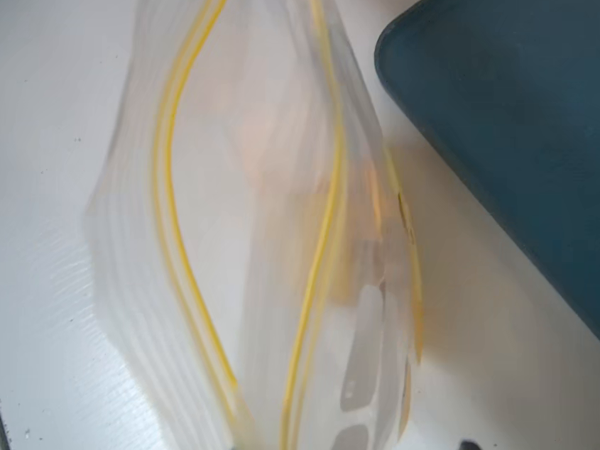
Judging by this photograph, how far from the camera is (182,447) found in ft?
0.844

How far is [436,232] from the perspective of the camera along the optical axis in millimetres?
270

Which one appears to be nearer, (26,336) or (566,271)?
(566,271)

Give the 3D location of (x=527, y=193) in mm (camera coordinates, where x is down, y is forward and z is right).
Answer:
(-17, 263, 132)

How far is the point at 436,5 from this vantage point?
0.313 meters

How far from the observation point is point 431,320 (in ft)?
0.841

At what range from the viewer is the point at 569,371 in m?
0.236

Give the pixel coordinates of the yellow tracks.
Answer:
(162,155)

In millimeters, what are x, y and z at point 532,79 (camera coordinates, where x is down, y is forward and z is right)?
(-86, 283, 147)

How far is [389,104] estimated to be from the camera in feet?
0.986

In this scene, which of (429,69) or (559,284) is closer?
(559,284)

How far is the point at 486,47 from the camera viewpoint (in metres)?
0.296

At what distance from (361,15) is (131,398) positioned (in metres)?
0.267

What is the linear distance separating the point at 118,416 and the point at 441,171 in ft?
0.729

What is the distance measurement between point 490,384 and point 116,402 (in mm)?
201

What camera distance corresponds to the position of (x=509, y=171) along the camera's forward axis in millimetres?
269

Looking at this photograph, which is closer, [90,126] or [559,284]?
[559,284]

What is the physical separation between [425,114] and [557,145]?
7.9cm
